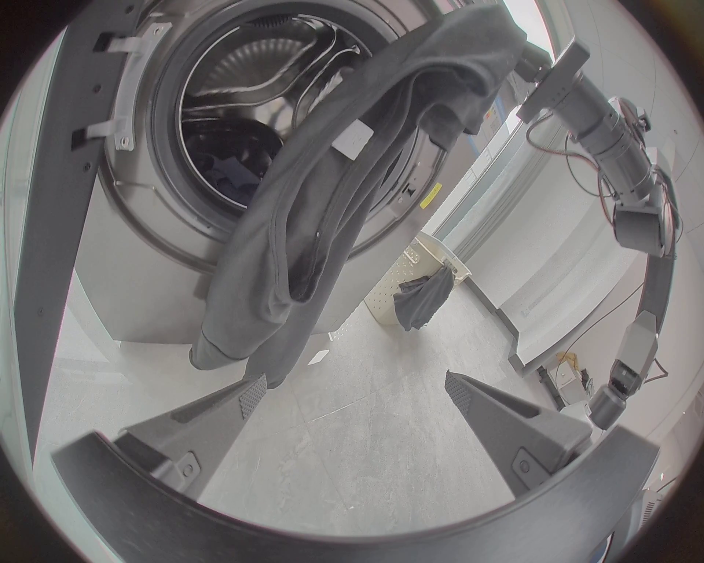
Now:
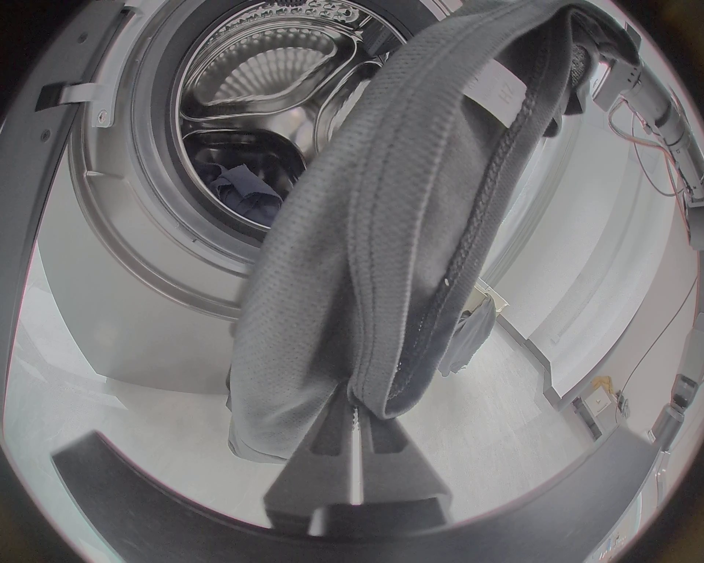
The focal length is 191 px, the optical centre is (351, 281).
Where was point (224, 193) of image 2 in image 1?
[220, 184]
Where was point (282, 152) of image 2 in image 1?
[263, 136]
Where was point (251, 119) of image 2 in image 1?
[235, 109]
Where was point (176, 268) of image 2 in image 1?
[191, 245]
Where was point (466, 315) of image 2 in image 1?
[425, 279]
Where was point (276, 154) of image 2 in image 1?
[257, 138]
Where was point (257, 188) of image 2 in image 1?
[245, 179]
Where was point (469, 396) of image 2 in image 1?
[432, 352]
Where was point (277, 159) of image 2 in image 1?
[258, 142]
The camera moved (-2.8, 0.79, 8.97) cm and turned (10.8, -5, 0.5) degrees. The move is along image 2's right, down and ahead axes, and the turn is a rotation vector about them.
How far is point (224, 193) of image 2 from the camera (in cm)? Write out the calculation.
Same point in image 1: (220, 184)
Lens distortion: too large to triangulate
Depth by eye ~ 20.1 cm
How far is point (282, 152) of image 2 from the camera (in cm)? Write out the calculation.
Same point in image 1: (263, 136)
Lens distortion: too large to triangulate
Depth by eye ~ 34.6 cm
